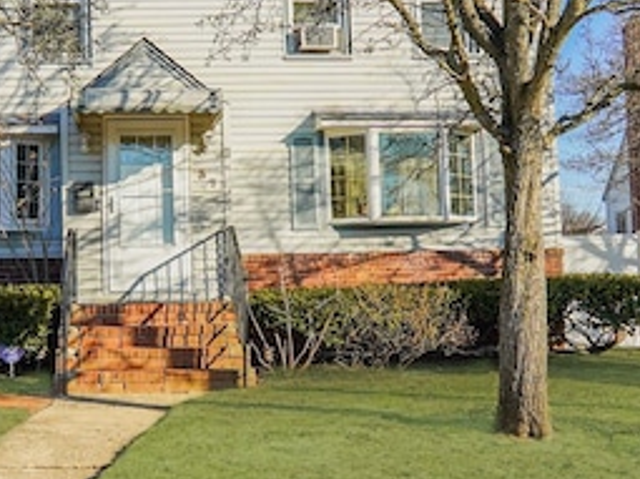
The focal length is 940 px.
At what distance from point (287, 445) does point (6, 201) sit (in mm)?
8379

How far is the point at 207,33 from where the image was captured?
14.8 m

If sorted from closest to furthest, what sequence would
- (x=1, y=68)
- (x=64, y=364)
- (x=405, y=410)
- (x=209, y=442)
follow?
(x=209, y=442), (x=405, y=410), (x=64, y=364), (x=1, y=68)

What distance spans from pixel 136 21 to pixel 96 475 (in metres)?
9.48

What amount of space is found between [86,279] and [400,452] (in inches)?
303

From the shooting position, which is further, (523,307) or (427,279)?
(427,279)

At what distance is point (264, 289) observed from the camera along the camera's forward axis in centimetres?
1388

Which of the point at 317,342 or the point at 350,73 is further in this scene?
the point at 350,73

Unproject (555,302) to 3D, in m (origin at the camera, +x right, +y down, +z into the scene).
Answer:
(3.40, 0.92, 14.37)

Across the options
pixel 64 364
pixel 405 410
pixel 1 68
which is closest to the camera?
pixel 405 410

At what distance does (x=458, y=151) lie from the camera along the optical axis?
15.6 metres

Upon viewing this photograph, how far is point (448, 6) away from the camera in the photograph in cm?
821

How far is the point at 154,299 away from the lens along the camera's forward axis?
45.1 ft

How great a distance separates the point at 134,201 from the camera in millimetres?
13953

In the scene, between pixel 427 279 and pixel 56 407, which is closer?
pixel 56 407

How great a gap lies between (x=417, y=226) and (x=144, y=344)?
17.5 ft

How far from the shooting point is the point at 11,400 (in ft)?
33.1

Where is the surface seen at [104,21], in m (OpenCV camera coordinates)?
(-3.42, -3.46, 14.49)

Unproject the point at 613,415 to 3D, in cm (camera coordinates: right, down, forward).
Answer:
(258, 157, 881)

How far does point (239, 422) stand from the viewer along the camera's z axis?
328 inches

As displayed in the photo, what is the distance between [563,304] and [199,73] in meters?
6.49

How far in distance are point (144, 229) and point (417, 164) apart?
4521 millimetres

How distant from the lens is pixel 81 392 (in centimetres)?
1061
